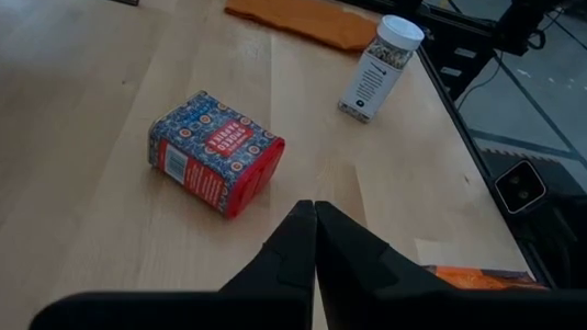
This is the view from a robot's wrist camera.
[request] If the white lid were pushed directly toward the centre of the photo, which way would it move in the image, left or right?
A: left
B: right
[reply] A
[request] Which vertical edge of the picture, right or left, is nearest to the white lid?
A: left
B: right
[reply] B
